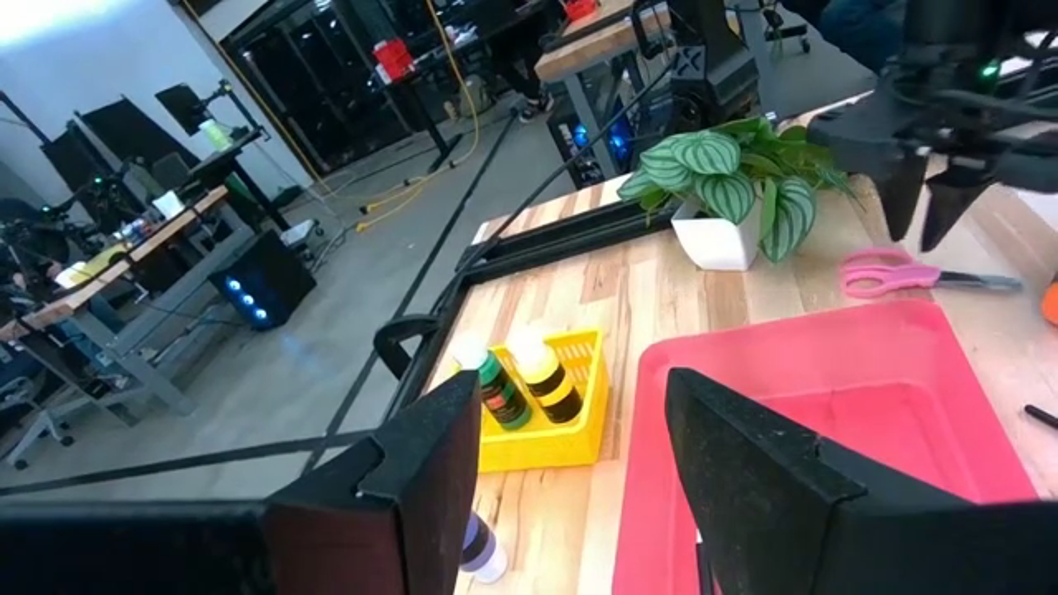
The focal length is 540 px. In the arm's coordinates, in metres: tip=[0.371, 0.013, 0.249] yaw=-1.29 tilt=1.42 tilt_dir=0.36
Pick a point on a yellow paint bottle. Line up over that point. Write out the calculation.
Yellow paint bottle: at (549, 380)
Where the gripper would land: below the image
Gap right in the image ≈ -0.084 m
Gap up in the image ≈ 0.257 m
Image right, in the arm's axes = (cos(yaw), sin(yaw)) = (cos(-1.29), sin(-1.29)) = (0.277, -0.961)
Image up, in the arm's axes = (-sin(yaw), cos(yaw)) = (0.961, 0.277)
Move = gap right × image right + gap up × image up = -0.084 × (0.277, -0.961) + 0.257 × (0.961, 0.277) = (0.224, 0.152) m
Goal = tip + move = (0.371, 0.013) + (0.224, 0.152) = (0.595, 0.165) m
Length of the move = √(0.224² + 0.152²) = 0.271 m
Already lined up (within 0.02 m)? 0.271 ≥ 0.02, so no
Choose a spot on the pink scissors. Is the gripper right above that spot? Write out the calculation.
Pink scissors: at (880, 271)
Where the gripper would land: below the image
Gap right in the image ≈ 0.194 m
Gap up in the image ≈ 0.311 m
Image right, in the arm's axes = (cos(yaw), sin(yaw)) = (cos(-1.29), sin(-1.29)) = (0.277, -0.961)
Image up, in the arm's axes = (-sin(yaw), cos(yaw)) = (0.961, 0.277)
Move = gap right × image right + gap up × image up = 0.194 × (0.277, -0.961) + 0.311 × (0.961, 0.277) = (0.353, -0.100) m
Goal = tip + move = (0.371, 0.013) + (0.353, -0.100) = (0.724, -0.087) m
Length of the move = √(0.353² + (-0.100)²) = 0.367 m
Lined up (within 0.02 m)? 0.367 ≥ 0.02, so no
